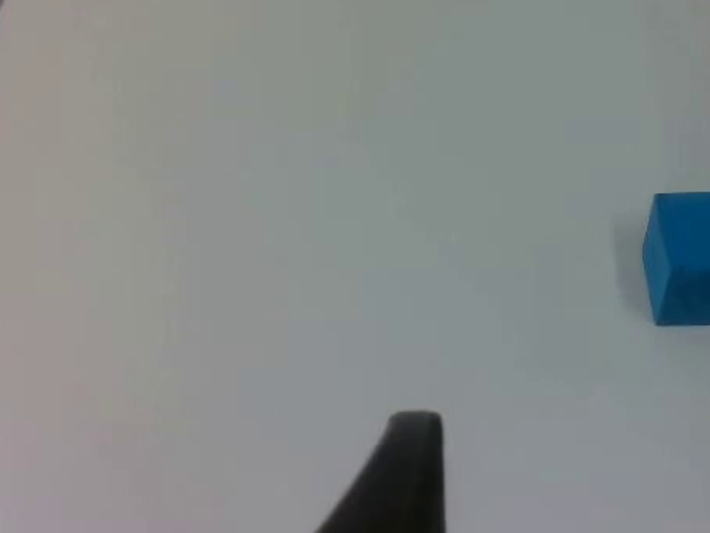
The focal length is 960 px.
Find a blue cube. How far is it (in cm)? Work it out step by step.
Pixel: (707, 258)
Edges: (707, 192), (707, 324)
Size in the image = 324 - 192 = 132 px
Actual size ~ 6.7 cm
Distance from the camera = focal length * actual size / size in the image = 960 * 6.7 / 132 = 48.7 cm
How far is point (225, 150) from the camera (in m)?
0.58
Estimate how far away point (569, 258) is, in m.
0.52
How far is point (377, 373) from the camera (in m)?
0.47
